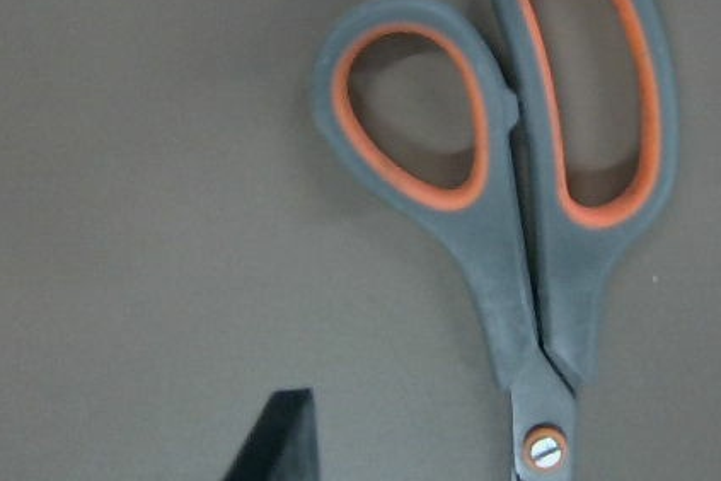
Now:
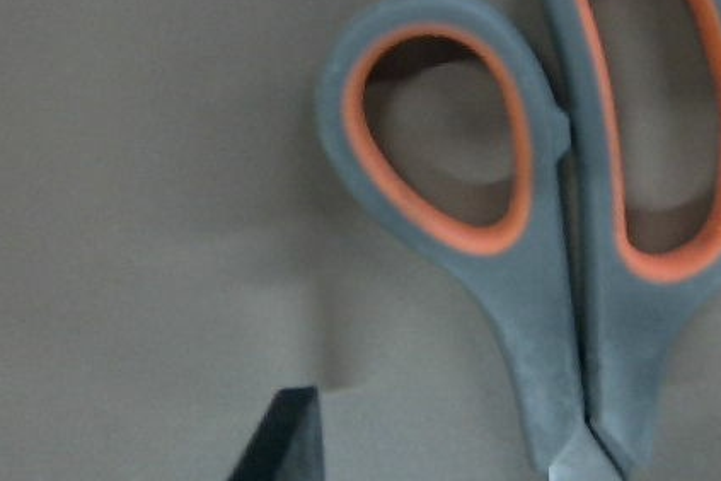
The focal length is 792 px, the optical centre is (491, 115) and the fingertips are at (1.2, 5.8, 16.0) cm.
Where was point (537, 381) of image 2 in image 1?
[498, 312]
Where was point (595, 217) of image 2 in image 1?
[541, 176]
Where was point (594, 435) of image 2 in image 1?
[546, 357]
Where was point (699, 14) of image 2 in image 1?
[620, 9]
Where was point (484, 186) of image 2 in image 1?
[450, 155]
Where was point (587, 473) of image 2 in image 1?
[542, 389]
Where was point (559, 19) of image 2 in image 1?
[506, 16]
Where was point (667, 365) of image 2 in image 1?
[604, 297]
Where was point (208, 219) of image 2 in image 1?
[218, 191]
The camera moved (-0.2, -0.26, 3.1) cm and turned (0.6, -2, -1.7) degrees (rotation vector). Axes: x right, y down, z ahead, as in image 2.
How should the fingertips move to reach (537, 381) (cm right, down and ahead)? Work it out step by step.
Same point in image 1: (498, 312)
Lens distortion: small
With the camera's turn undone = (498, 312) rotated by (-0.6, 2, 1.7) degrees = (520, 322)
Parallax in y = 322 − 381 = -59 px
Pixels from centre = 322 − 115 = 207 px
Depth = (focal length × move down − pixels from centre × move ahead) / parallax = (792 × (-0.26) − 207 × 3.1) / (-59) = (-205.92 − 641.7) / (-59) = -847.62 / (-59) = 14.4 cm
Right of the camera = (x − centre x) × depth / focal length = (537 − 491) × 14.4 / 792 = 0.8 cm
Down from the camera = (y − centre y) × depth / focal length = (381 − 115) × 14.4 / 792 = 4.8 cm
Offset = (right, down, depth) − fingertips = (0.8, 4.8, 14.4) − (1.2, 5.8, 16.0) = (-0.4, -1.0, -1.6) cm
Between the fingers? maybe
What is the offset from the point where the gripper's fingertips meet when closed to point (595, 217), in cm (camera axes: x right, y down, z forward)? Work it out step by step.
Same point in image 1: (541, 176)
Lens distortion: small
With the camera's turn undone = (541, 176) rotated by (-0.6, 2, 1.7) degrees = (567, 186)
Parallax in y = 186 − 217 = -31 px
Pixels from centre = 186 − 115 = 71 px
Depth = (focal length × move down − pixels from centre × move ahead) / parallax = (792 × (-0.26) − 71 × 3.1) / (-31) = (-205.92 − 220.1) / (-31) = -426.02 / (-31) = 13.7 cm
Right of the camera = (x − centre x) × depth / focal length = (595 − 491) × 13.7 / 792 = 1.8 cm
Down from the camera = (y − centre y) × depth / focal length = (217 − 115) × 13.7 / 792 = 1.8 cm
Offset = (right, down, depth) − fingertips = (1.8, 1.8, 13.7) − (1.2, 5.8, 16.0) = (0.6, -4.0, -2.3) cm
Between the fingers? no
